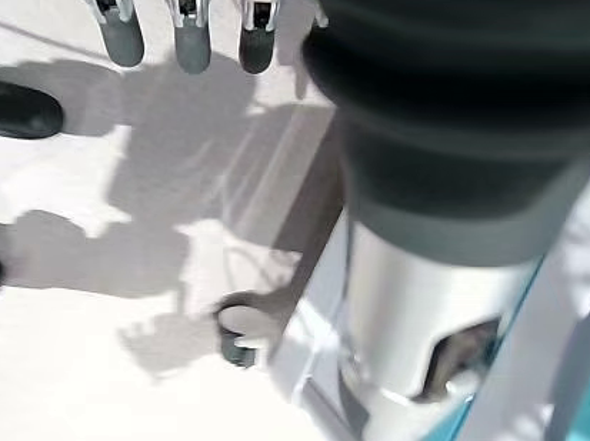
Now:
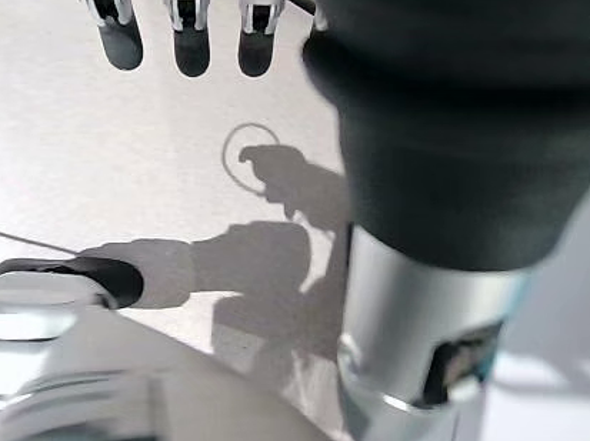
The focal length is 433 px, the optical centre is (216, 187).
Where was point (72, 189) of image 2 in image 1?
out of view
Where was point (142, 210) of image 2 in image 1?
[65, 37]
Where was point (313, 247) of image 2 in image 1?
[256, 98]
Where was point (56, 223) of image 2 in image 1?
out of view
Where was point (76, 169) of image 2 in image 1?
out of view
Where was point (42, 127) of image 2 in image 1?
out of view
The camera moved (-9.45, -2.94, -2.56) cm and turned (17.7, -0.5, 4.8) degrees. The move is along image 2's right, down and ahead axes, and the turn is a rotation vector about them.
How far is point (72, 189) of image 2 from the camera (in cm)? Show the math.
In image 1: out of view, so can't triangulate
Estimated depth ≈ 62.1 cm
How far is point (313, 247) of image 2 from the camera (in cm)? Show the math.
In image 1: (256, 98)
Lens distortion: small
Corrected for the turn = (256, 98) rotated by (-17.7, 0.5, -4.8) degrees = (257, 230)
Disparity in x = 257 - 313 = -56 px
Pixels from centre = 257 - 216 = 41 px
Depth = (focal length · move right - pixels from centre · move ahead) / disparity = (433 · (-9.45) - 41 · (-2.56)) / (-56) = (-4091.85 - (-104.96)) / (-56) = -3986.89 / (-56) = 71.2 cm
